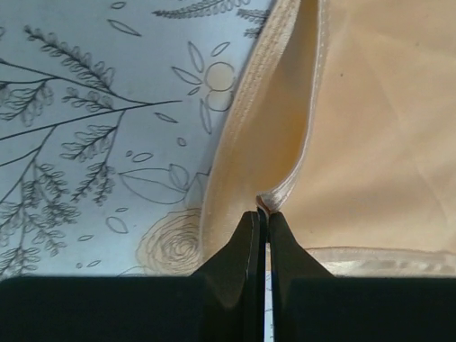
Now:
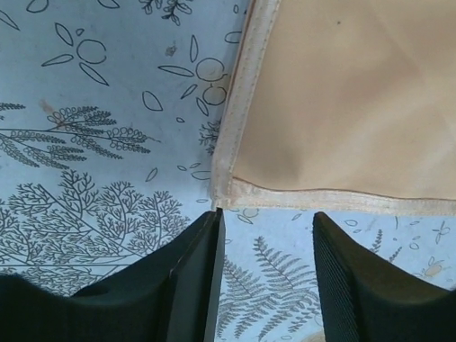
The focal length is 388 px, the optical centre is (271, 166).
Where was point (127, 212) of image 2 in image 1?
out of view
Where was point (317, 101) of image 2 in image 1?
hidden
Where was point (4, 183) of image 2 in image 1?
out of view
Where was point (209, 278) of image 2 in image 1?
on the gripper
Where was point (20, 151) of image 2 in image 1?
out of view
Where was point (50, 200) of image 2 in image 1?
out of view
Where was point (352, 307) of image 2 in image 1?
on the gripper
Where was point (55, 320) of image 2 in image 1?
on the gripper
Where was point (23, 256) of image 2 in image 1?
out of view
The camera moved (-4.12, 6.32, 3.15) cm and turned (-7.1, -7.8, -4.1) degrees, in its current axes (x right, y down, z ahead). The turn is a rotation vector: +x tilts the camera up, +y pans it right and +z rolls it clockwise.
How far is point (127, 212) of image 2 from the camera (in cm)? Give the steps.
In image 1: out of view, so can't triangulate
Estimated depth: about 15.9 cm
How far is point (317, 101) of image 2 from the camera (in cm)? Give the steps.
In image 1: hidden, so can't triangulate
Estimated depth: about 15.2 cm
